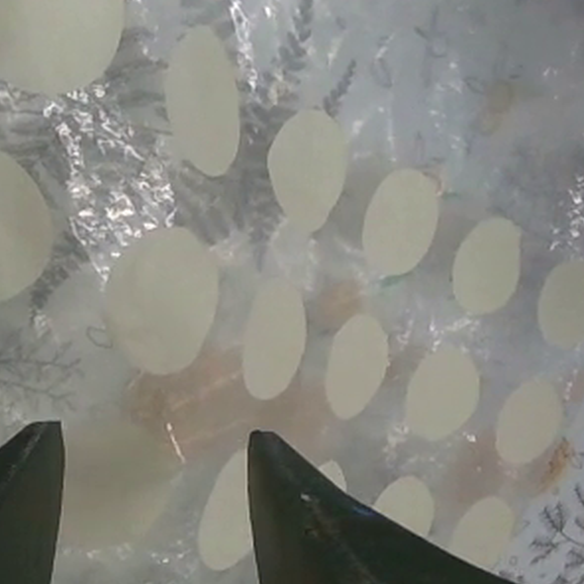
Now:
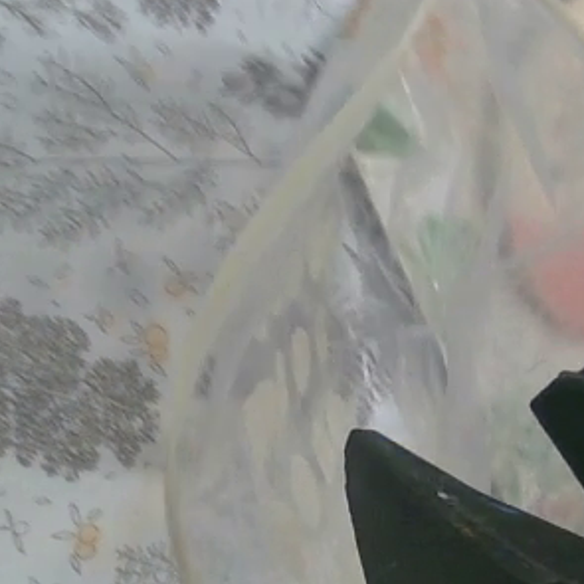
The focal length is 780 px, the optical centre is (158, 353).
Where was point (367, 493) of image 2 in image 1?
on the gripper
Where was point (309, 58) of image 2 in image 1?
out of view
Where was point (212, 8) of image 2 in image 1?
out of view
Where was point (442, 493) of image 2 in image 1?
on the gripper
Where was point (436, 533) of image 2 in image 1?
on the gripper
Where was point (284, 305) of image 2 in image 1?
out of view
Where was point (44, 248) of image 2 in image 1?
out of view
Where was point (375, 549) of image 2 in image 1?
on the gripper
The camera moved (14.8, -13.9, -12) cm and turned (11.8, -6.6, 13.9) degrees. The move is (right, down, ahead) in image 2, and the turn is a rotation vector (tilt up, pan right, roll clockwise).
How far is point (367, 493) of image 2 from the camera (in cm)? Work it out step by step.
In image 1: it moves with the camera, so can't triangulate
Depth: about 13.7 cm
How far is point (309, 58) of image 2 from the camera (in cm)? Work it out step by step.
In image 1: out of view, so can't triangulate
Depth: about 37.5 cm
